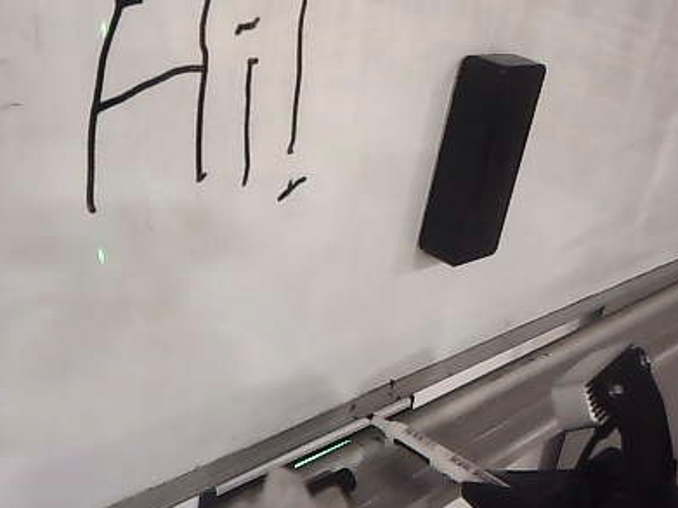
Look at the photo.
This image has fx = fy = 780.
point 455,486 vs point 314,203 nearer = point 314,203
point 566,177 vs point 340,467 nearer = point 340,467
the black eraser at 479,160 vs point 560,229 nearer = the black eraser at 479,160
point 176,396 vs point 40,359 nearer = point 40,359
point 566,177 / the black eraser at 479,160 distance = 165 mm
